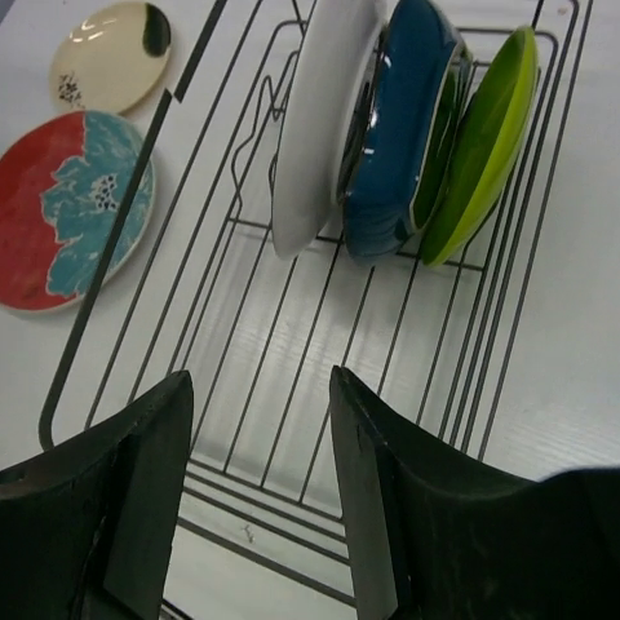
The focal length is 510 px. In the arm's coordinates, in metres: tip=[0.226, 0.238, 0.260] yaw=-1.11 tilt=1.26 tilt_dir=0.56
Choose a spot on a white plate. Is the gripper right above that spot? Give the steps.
White plate: at (344, 29)
Going straight down, the gripper lands at: (375, 455)
Error right in the picture ≈ 0.027 m, ignoring height (the point only appears left of the landing spot because of the viewpoint)
Error up in the picture ≈ 0.182 m
Picture right, in the arm's axes = (cos(yaw), sin(yaw)) = (cos(-1.11), sin(-1.11)) = (0.445, -0.896)
Picture up, in the arm's axes = (-sin(yaw), cos(yaw)) = (0.896, 0.445)
Move = error right × picture right + error up × picture up = 0.027 × (0.445, -0.896) + 0.182 × (0.896, 0.445) = (0.175, 0.057) m
New position = tip + move = (0.226, 0.238) + (0.175, 0.057) = (0.401, 0.295) m
Length of the move = √(0.175² + 0.057²) = 0.184 m
Lined up (within 0.02 m)? 0.184 ≥ 0.02, so no
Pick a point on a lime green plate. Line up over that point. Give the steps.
Lime green plate: at (492, 125)
Going straight down, the gripper lands at: (375, 455)
Error right in the picture ≈ 0.095 m
Error up in the picture ≈ 0.159 m
Picture right, in the arm's axes = (cos(yaw), sin(yaw)) = (cos(-1.11), sin(-1.11)) = (0.445, -0.896)
Picture up, in the arm's axes = (-sin(yaw), cos(yaw)) = (0.896, 0.445)
Move = error right × picture right + error up × picture up = 0.095 × (0.445, -0.896) + 0.159 × (0.896, 0.445) = (0.185, -0.014) m
New position = tip + move = (0.226, 0.238) + (0.185, -0.014) = (0.411, 0.224) m
Length of the move = √(0.185² + (-0.014)²) = 0.186 m
Lined up before moving (within 0.02 m)? 0.186 ≥ 0.02, so no
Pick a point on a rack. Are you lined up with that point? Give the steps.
Rack: at (260, 326)
Going straight down, the gripper lands at: (375, 455)
Error right in the picture ≈ -0.080 m
Error up in the picture ≈ 0.101 m
Picture right, in the arm's axes = (cos(yaw), sin(yaw)) = (cos(-1.11), sin(-1.11)) = (0.445, -0.896)
Picture up, in the arm's axes = (-sin(yaw), cos(yaw)) = (0.896, 0.445)
Move = error right × picture right + error up × picture up = -0.080 × (0.445, -0.896) + 0.101 × (0.896, 0.445) = (0.055, 0.117) m
New position = tip + move = (0.226, 0.238) + (0.055, 0.117) = (0.281, 0.355) m
Length of the move = √(0.055² + 0.117²) = 0.129 m
Lined up (within 0.02 m)? 0.129 ≥ 0.02, so no
